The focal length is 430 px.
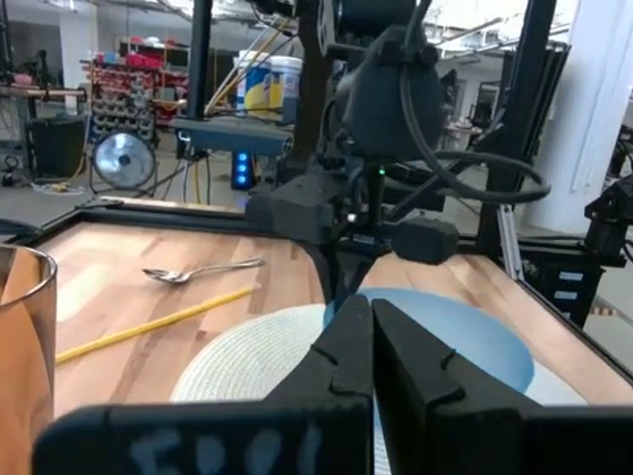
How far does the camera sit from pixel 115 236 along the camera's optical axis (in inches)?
27.37

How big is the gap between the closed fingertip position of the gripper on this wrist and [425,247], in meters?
0.22

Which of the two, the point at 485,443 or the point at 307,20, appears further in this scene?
the point at 307,20

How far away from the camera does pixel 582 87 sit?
3.25 metres

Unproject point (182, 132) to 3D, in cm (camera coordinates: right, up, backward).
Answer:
(-36.8, 28.9, -119.9)

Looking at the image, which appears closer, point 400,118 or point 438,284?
point 400,118

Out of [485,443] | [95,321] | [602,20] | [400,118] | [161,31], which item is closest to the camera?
[485,443]

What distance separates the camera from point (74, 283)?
536mm

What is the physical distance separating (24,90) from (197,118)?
168.99 inches

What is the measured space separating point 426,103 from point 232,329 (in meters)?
0.31

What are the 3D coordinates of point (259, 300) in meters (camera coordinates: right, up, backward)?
(-0.071, -0.078, -0.535)

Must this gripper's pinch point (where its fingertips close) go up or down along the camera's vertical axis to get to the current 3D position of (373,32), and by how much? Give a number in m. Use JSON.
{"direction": "up", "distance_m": 0.174}

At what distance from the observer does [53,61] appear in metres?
4.72

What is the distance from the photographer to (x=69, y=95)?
452.4 centimetres

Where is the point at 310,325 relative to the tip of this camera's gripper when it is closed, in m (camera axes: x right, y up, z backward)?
(-0.021, -0.079, -0.375)

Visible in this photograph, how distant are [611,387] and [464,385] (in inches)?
18.53

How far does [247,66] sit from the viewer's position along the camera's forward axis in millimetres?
1270

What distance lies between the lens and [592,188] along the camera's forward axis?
340.6 cm

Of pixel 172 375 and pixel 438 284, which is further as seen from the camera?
pixel 438 284

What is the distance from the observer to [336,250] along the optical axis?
36.3 centimetres

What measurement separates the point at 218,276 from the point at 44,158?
15.409 feet

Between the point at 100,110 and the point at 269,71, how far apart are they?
11.953 feet

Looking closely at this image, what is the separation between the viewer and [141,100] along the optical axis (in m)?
4.11

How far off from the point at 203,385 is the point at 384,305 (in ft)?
1.04

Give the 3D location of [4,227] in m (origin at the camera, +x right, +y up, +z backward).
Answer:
(-0.436, 0.014, -0.614)

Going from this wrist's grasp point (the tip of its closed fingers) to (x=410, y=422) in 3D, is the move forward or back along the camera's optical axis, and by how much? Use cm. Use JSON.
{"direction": "back", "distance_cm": 4.0}

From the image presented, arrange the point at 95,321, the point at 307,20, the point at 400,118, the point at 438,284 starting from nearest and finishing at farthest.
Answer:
1. the point at 400,118
2. the point at 95,321
3. the point at 307,20
4. the point at 438,284
